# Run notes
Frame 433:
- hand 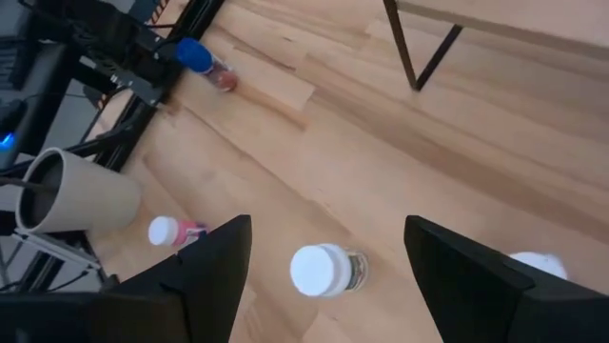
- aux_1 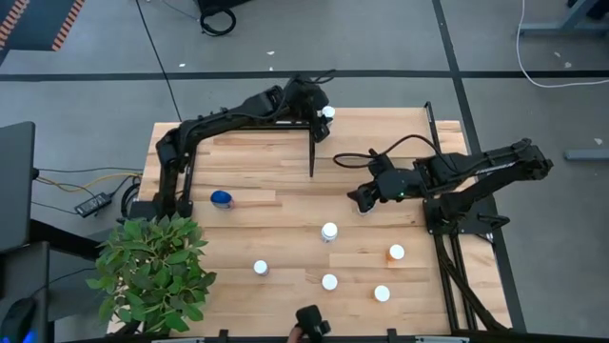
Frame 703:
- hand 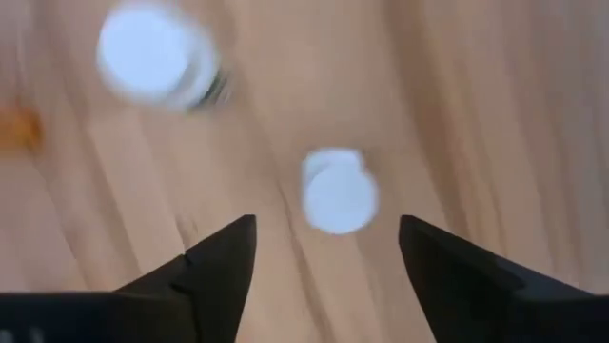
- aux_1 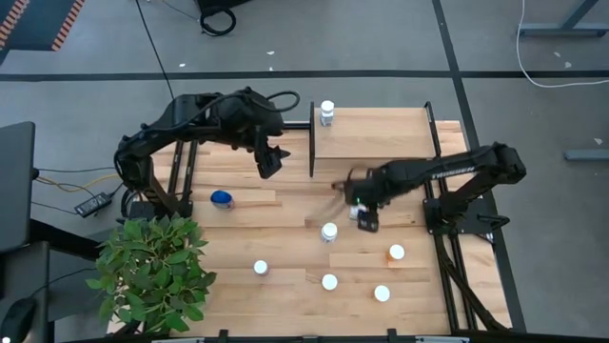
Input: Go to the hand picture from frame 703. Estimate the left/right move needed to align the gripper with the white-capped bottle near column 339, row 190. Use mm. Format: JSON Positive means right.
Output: {"right_mm": 9}
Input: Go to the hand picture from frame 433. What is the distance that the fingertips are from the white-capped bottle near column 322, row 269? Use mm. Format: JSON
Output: {"answer_mm": 171}
